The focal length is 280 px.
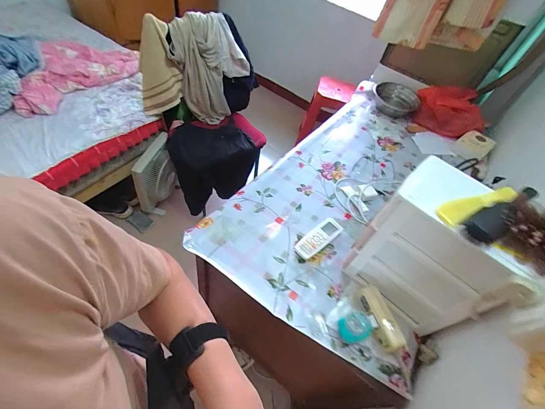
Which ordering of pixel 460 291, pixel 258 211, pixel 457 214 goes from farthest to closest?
pixel 258 211
pixel 460 291
pixel 457 214

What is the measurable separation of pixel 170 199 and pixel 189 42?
0.80 meters

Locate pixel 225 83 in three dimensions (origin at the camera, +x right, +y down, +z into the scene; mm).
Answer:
(-224, -583, 1323)

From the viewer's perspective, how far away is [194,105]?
53.22 inches

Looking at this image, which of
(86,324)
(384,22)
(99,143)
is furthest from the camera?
(99,143)

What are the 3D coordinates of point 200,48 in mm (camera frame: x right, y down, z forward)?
(-301, -656, 1159)

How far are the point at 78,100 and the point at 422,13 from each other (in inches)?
57.22

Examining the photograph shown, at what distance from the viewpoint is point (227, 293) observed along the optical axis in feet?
3.08

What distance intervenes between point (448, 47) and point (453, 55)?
4.8 centimetres

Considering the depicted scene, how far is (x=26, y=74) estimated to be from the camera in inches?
46.26

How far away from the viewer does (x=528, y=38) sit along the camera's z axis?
1.46 m

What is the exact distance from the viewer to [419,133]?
1.18 m

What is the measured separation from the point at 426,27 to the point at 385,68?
9.68 inches

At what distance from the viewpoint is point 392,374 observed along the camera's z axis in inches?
22.62

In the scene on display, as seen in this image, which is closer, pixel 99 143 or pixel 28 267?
pixel 28 267

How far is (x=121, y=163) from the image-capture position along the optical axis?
1319mm

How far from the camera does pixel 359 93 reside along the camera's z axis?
52.28 inches

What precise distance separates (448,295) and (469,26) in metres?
1.03

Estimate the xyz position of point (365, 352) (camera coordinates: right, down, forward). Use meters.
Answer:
(0.199, 0.318, 0.592)

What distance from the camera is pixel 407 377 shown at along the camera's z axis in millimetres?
569

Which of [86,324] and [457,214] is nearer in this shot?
[86,324]

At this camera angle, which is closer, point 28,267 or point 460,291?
point 28,267

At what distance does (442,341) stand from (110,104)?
1499mm
